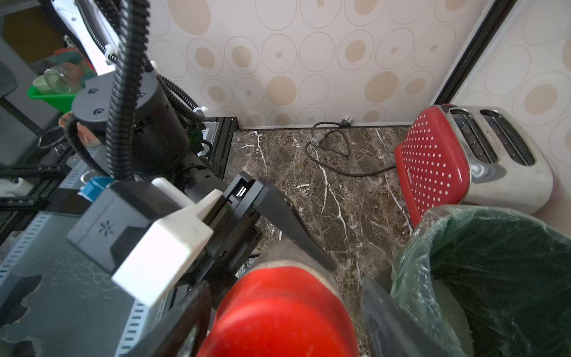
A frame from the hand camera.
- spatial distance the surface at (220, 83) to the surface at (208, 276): 63 cm.
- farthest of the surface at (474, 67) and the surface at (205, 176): The surface at (474, 67).
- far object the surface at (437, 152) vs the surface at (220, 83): The surface at (220, 83).
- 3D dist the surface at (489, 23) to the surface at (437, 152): 38 cm.
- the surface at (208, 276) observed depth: 16 cm.
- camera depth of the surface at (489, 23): 50 cm.
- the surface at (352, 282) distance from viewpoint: 43 cm.
